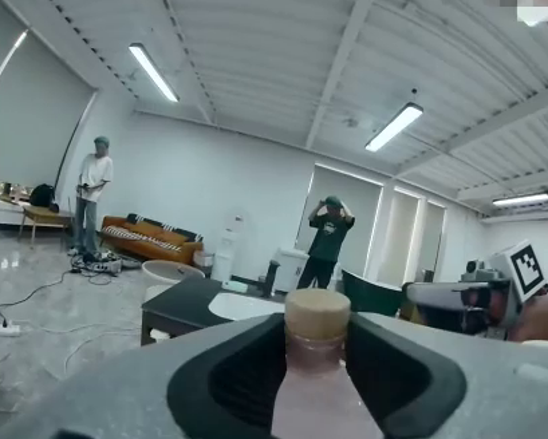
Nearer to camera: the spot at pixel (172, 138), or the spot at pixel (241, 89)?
The spot at pixel (241, 89).
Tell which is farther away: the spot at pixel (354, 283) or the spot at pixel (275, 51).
The spot at pixel (354, 283).
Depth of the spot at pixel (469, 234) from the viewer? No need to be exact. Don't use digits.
Three hundred sixty-four centimetres.
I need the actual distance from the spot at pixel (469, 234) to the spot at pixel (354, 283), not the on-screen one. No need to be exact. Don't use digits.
Three hundred sixty-five centimetres.
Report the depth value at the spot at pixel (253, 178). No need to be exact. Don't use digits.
Three hundred eighty-six centimetres.
